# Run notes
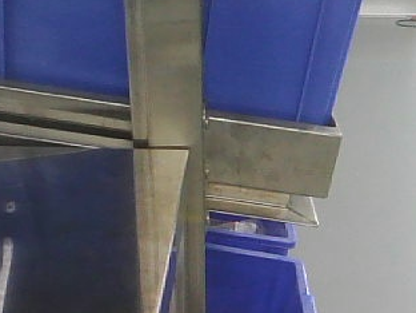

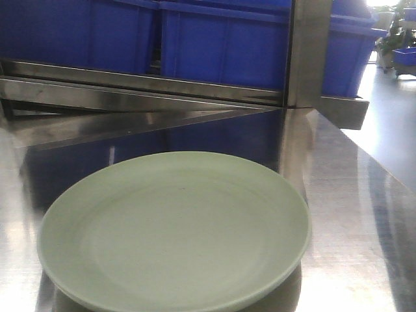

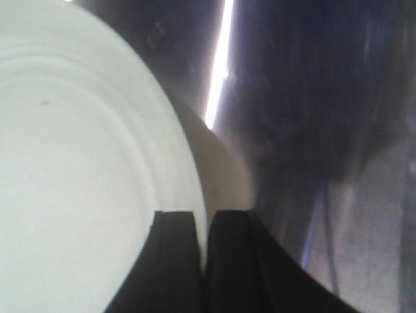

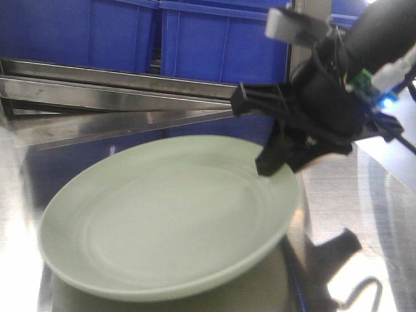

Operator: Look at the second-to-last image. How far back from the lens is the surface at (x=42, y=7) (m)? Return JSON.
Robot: {"result_m": 0.138}
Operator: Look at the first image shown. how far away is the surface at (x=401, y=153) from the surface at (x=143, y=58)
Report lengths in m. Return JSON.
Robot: {"result_m": 2.190}
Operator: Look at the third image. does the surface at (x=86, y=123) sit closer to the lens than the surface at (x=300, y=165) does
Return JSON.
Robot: {"result": true}
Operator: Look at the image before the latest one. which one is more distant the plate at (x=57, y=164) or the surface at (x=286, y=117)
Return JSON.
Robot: {"result": "surface at (x=286, y=117)"}
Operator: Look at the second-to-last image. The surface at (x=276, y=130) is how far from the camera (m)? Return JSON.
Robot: {"result_m": 0.207}
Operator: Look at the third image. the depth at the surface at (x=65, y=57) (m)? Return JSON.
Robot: {"result_m": 0.144}
